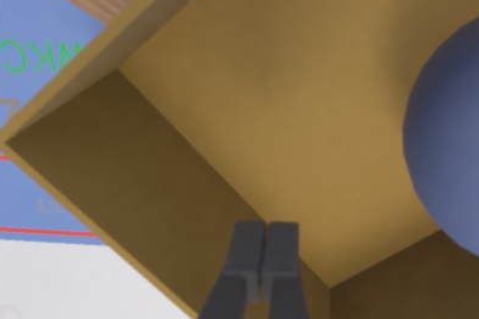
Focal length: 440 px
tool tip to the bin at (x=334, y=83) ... 0.063 m.
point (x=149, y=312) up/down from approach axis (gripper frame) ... 0.100 m down.
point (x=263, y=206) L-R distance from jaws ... 0.008 m left.
